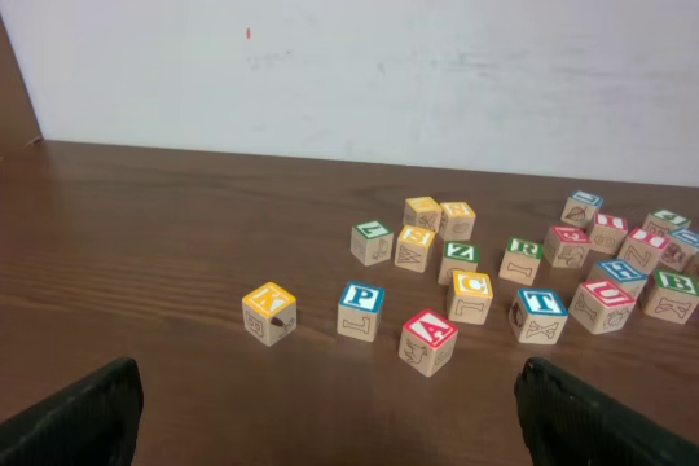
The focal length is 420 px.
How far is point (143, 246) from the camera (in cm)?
42.4
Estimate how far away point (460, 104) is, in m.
0.563
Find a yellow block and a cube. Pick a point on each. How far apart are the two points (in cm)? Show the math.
Yellow block: at (269, 298), depth ≈ 31.7 cm
Cube: at (429, 332), depth ≈ 29.3 cm
Offset across the image ≈ 11.6 cm
Depth offset = 31.7 - 29.3 = 2.4 cm
Total distance = sqrt(offset across the image^2 + depth offset^2) = sqrt(11.6^2 + 2.4^2) = 11.8 cm
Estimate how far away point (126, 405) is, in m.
0.089
